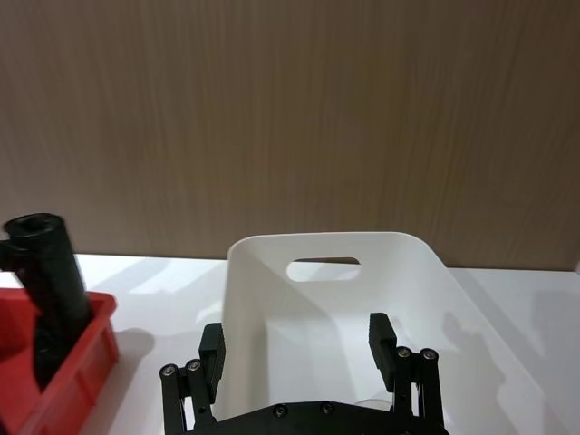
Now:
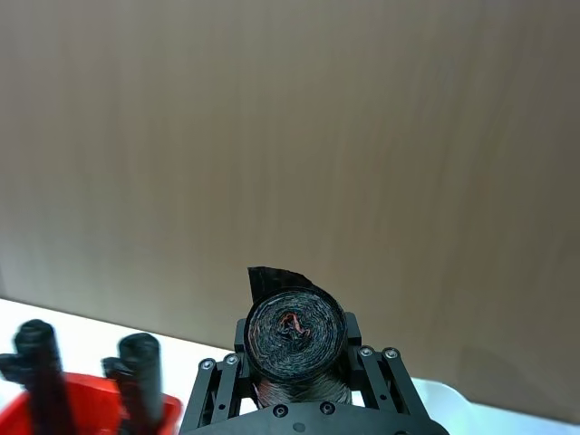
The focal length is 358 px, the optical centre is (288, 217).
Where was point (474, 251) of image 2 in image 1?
[420, 95]
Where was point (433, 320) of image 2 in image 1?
[385, 184]
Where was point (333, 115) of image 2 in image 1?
out of view
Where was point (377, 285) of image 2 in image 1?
[322, 152]
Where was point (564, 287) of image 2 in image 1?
[512, 123]
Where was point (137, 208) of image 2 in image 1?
[30, 101]
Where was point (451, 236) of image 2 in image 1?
[394, 80]
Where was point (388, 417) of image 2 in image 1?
on the gripper
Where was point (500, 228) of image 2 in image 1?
[445, 62]
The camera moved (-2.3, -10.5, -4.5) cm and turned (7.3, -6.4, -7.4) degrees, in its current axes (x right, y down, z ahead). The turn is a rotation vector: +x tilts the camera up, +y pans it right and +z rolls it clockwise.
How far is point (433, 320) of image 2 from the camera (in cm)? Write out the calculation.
In image 1: (385, 184)
Lens distortion: small
Corrected for the turn = (385, 184) rotated by (-7.3, 6.4, 7.4) degrees = (430, 245)
Disparity in y = 245 - 320 = -75 px
Pixels from centre = 245 - 217 = 28 px
Depth = (focal length * move down - pixels from centre * move ahead) / disparity = (358 * (-10.5) - 28 * (-4.5)) / (-75) = (-3759 - (-126)) / (-75) = -3633 / (-75) = 48.4 cm
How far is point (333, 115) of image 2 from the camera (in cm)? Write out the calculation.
In image 1: out of view, so can't triangulate
Estimated depth: about 41.0 cm
